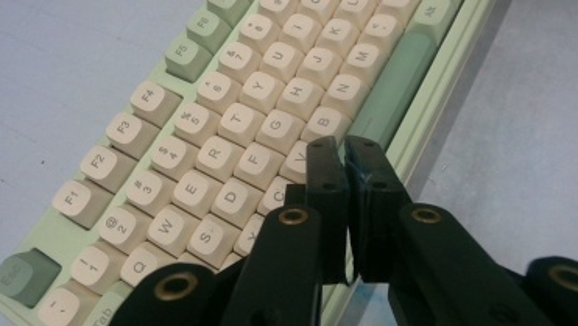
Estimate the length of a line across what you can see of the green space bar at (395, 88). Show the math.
Real size: about 1.7 cm
Edge pixels: (378, 79), (411, 97)
Size in the image = sqrt((411 - 378)^2 + (97 - 79)^2) = 38 px
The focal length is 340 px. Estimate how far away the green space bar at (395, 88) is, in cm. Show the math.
Depth = focal length * real size / size in the image = 340 * 1.7 / 38 = 15.2 cm
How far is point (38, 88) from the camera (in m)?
0.237
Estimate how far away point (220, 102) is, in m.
0.158
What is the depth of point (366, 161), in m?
0.096
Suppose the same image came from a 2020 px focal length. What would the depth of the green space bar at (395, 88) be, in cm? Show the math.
Depth = focal length * real size / size in the image = 2020 * 1.7 / 38 = 90.4 cm
